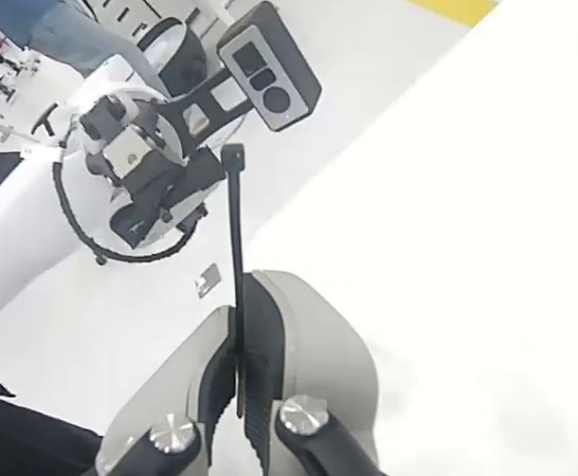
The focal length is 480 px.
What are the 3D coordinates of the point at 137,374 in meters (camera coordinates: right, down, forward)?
(-0.634, 0.574, 1.834)

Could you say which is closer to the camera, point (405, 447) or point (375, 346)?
point (405, 447)

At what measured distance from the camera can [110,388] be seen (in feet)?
6.214

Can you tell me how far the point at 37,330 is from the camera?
265.2cm

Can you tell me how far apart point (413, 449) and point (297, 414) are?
364 millimetres

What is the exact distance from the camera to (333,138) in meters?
1.919

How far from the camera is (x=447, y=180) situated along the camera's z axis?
55.0 cm

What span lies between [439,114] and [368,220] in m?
0.155

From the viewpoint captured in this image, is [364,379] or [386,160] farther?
[386,160]

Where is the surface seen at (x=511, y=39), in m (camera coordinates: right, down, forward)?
(0.251, -0.221, 0.617)

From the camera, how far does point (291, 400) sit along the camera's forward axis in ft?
0.282

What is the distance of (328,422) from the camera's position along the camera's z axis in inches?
3.23

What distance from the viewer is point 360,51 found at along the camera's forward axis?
6.989 ft

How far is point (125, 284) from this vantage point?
231.1 cm

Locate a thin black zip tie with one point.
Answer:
[236,220]

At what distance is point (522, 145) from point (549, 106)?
4.7cm

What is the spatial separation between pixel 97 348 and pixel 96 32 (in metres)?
1.488

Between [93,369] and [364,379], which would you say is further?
[93,369]
